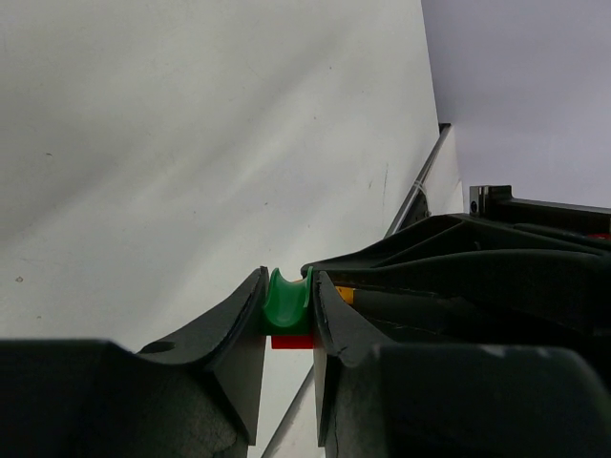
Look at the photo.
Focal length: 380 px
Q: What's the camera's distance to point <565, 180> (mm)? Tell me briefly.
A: Somewhere near 679 mm.
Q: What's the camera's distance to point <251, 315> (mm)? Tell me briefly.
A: Somewhere near 99 mm.
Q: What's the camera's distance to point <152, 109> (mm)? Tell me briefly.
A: Somewhere near 230 mm.
